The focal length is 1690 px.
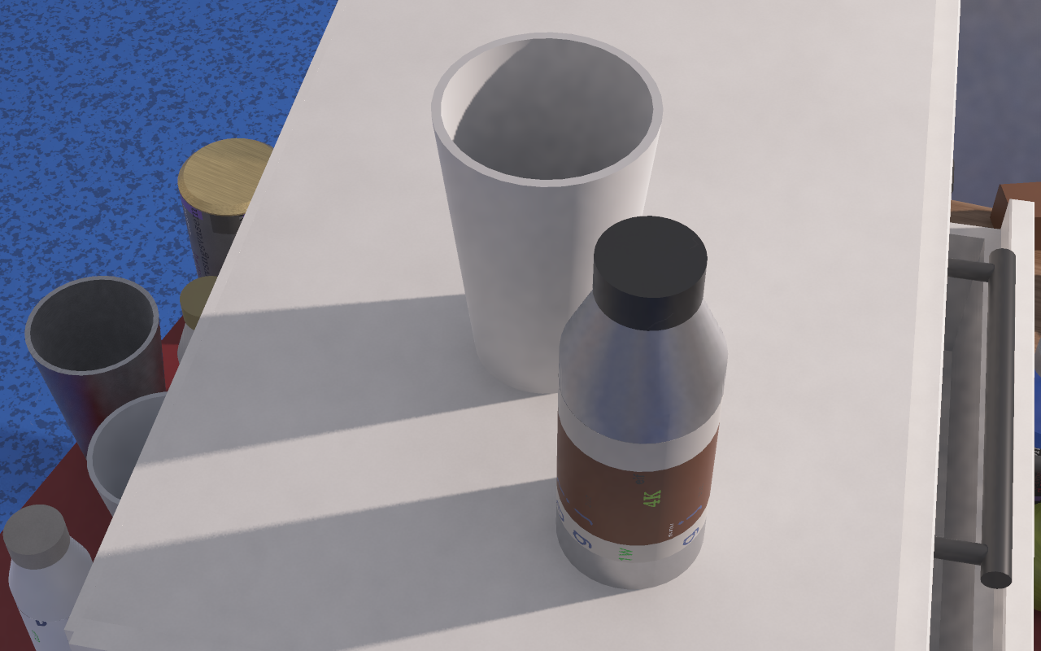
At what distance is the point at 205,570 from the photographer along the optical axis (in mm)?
531

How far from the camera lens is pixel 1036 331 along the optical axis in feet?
3.562

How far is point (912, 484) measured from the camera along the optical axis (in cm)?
56.5

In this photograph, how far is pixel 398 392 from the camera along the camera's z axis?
57.8cm

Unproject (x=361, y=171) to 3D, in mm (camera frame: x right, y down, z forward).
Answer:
(-61, -59, 650)

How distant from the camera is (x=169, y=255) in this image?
2.315 m

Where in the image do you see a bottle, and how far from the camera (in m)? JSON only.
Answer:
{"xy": [639, 408], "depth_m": 0.459}

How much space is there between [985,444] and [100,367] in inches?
22.30

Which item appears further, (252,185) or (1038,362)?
(252,185)

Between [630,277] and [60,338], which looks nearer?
[630,277]

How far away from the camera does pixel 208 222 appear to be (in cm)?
99.9

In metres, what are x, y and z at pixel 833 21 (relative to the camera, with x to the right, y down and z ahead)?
(0.131, -0.127, 0.709)

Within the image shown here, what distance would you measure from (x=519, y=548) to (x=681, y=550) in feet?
0.174

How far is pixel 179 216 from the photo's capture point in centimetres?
236.4

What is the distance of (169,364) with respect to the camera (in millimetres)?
1070

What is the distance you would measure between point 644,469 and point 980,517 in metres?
0.299

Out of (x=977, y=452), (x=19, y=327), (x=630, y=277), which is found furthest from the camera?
(x=19, y=327)

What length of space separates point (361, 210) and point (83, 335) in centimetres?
40.9
